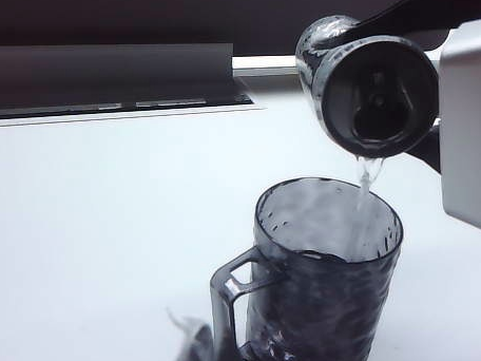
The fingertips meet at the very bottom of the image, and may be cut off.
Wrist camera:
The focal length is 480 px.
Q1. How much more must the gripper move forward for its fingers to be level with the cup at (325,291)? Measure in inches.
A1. About 3.9 inches.

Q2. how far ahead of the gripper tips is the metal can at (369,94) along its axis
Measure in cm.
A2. About 13.4 centimetres.

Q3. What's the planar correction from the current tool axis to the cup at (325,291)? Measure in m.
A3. Right: 0.039 metres, then down: 0.084 metres.

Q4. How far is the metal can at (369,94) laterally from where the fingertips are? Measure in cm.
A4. Right: 5.7 centimetres.

